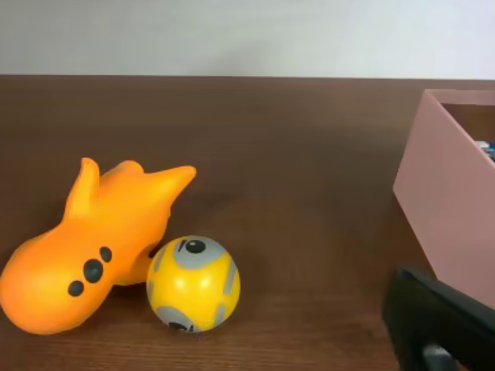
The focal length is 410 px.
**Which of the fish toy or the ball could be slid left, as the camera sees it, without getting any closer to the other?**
the fish toy

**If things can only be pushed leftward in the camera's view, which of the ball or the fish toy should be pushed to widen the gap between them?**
the fish toy

